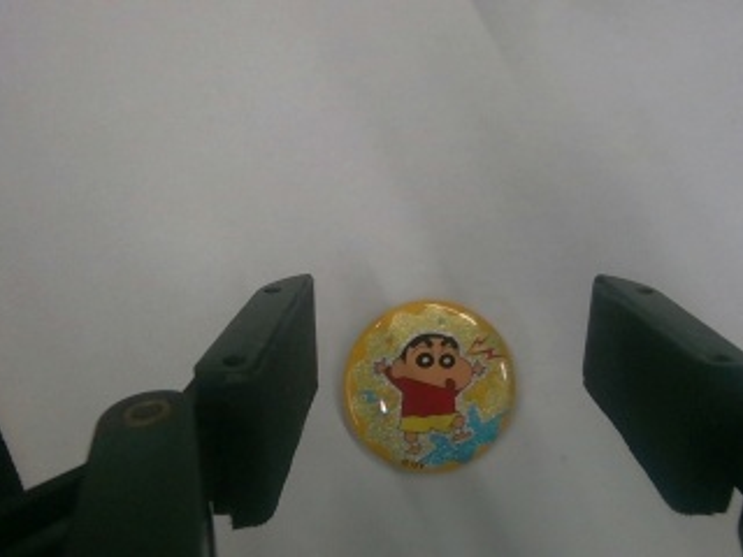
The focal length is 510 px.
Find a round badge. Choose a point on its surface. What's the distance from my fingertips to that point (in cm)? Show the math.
Where the fingertips would meet: at (438, 307), depth ≈ 11.2 cm
Round badge: at (428, 372), depth ≈ 12.7 cm
Ahead = object depth - fingertip depth = 12.7 - 11.2 = 1.5 cm
Right of the fingertips ≈ -0.1 cm
Down from the fingertips ≈ 1.7 cm
Total distance = √(ahead² + right² + down²) = √(1.5² + (-0.1)² + 1.7²) = 2.3 cm
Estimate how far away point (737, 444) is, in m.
0.069
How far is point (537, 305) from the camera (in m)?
0.138
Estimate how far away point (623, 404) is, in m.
0.087
